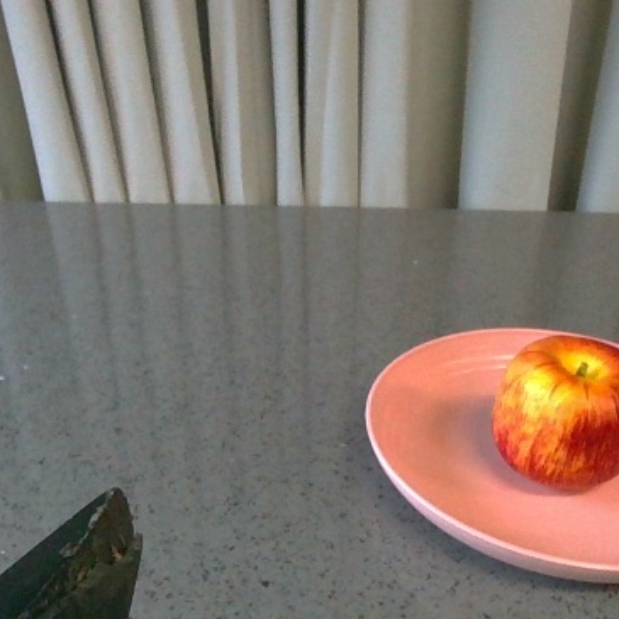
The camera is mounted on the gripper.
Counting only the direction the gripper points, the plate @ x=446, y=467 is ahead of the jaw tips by 7.5 in.
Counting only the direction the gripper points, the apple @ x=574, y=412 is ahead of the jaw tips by 6.4 in.
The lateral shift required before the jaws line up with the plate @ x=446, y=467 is 1.7 in right.
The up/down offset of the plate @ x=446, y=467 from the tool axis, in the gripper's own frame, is 5.9 in down.
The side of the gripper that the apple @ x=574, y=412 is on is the right.
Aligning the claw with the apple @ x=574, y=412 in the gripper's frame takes 3.6 in right and 3.8 in down.
